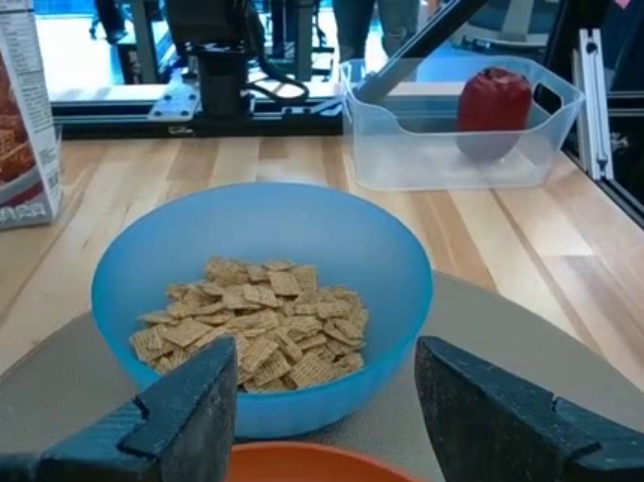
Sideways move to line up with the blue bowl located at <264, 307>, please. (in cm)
2.1 centimeters left
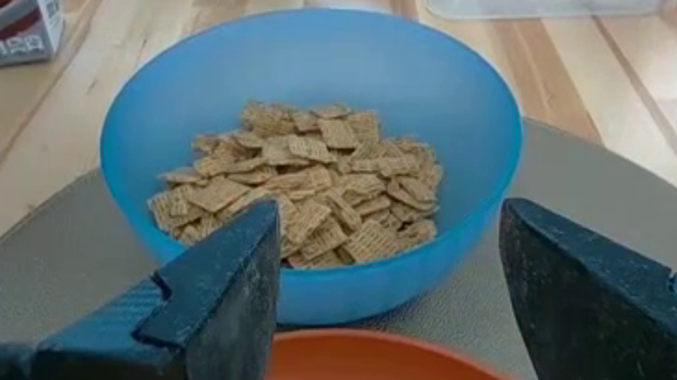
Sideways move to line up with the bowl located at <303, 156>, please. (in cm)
2.6 centimeters left
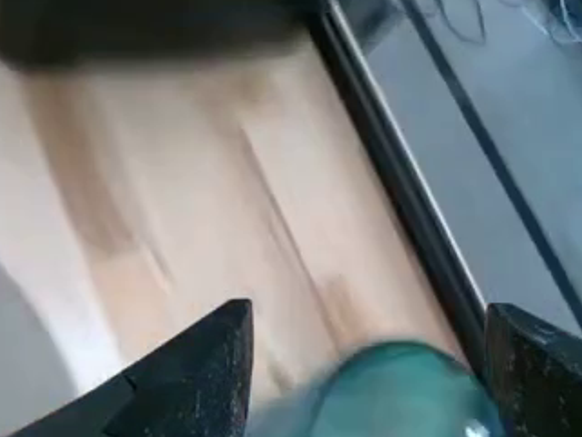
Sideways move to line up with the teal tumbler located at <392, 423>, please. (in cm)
1.4 centimeters right
